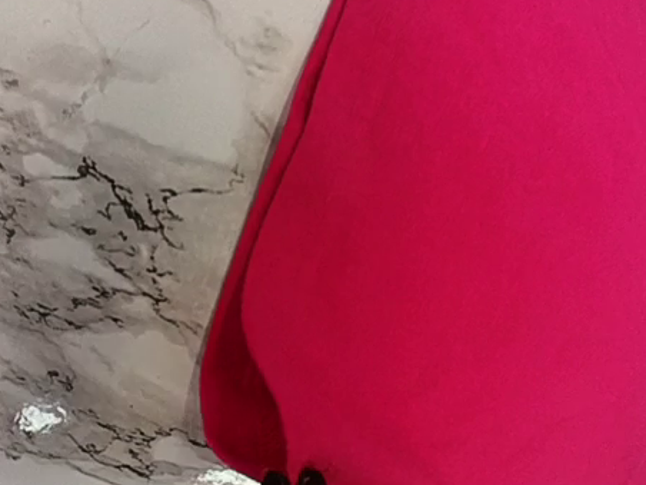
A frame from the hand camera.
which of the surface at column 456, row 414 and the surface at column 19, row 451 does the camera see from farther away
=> The surface at column 456, row 414.
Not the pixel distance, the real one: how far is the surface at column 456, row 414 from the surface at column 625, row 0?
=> Approx. 8.2 in.
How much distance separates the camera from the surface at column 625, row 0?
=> Approx. 7.4 in.
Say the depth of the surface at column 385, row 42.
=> Approx. 5.7 in.
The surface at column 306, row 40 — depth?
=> Approx. 5.5 in.
